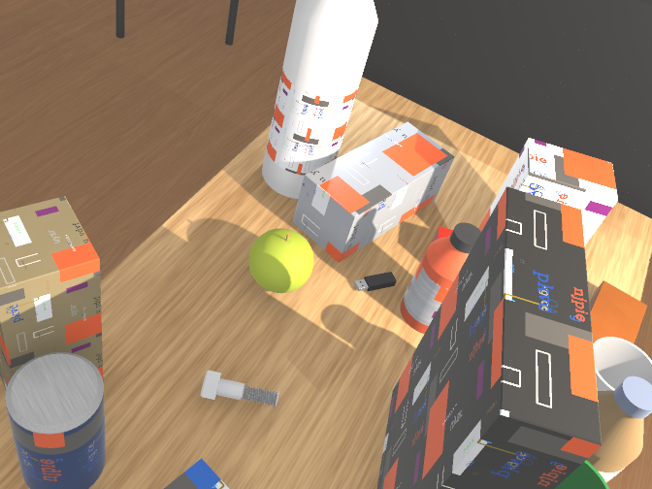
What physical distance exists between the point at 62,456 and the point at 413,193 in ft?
1.624

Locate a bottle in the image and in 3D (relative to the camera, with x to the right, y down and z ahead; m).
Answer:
[437, 276], at (0.112, 0.032, 0.699)

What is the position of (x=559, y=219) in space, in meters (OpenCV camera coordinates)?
(0.162, -0.017, 0.482)

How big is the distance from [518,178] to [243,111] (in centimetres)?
162.8

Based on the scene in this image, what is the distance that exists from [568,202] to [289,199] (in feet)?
1.066

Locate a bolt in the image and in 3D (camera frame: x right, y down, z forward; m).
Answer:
[235,390], at (-0.084, 0.135, 0.641)

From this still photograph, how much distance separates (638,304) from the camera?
2.722 ft

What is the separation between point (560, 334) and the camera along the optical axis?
0.410 m

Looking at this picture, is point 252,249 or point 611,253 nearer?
point 252,249

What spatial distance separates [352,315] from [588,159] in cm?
31.3

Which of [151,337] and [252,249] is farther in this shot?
[252,249]

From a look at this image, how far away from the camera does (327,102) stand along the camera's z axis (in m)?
0.754

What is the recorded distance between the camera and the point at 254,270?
722mm

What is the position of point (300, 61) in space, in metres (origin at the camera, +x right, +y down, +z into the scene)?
(-0.027, -0.192, 0.728)

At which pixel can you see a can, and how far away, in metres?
[58, 421], 0.479 metres

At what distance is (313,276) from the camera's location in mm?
781

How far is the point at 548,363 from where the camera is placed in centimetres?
39.3

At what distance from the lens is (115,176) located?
6.401ft

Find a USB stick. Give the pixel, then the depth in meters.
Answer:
(375, 281), 0.781 meters

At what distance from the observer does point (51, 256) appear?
18.69 inches

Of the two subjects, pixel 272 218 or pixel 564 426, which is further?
pixel 272 218
